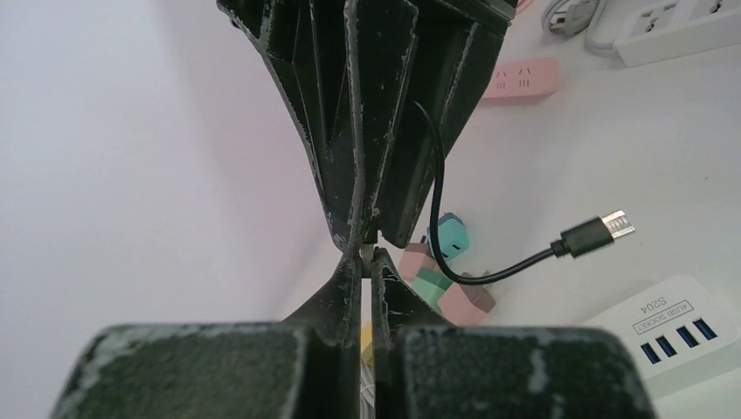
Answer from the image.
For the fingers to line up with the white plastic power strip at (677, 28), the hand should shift 27.7cm to the right.
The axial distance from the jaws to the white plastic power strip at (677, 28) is 25.8cm.
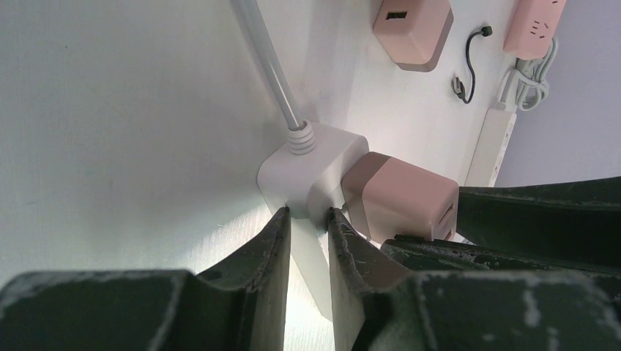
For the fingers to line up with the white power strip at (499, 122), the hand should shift 26.3cm to the right.
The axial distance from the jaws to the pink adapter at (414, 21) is 8.9cm.
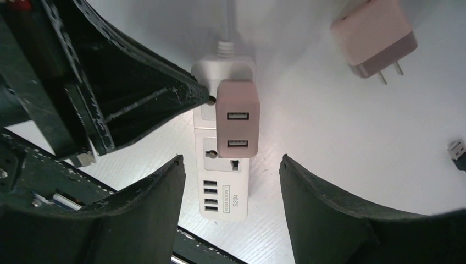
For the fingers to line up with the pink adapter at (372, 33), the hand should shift 9.6cm to the right.
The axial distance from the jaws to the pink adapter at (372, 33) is 7.2cm.
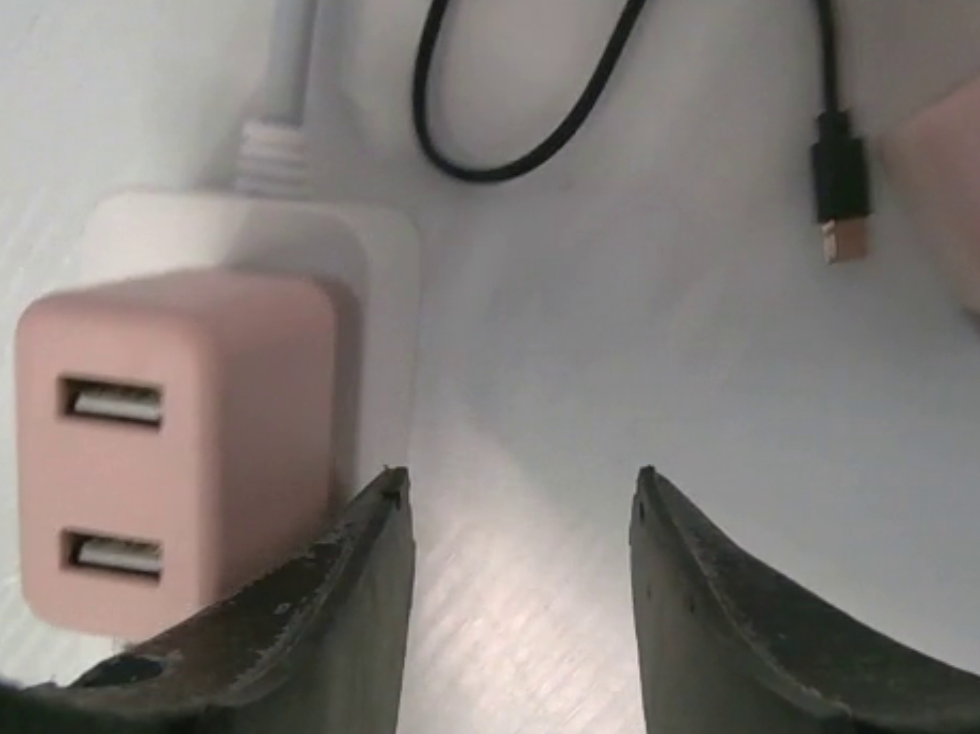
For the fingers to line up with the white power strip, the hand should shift 5.6cm to the left.
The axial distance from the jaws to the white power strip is 2.8cm.
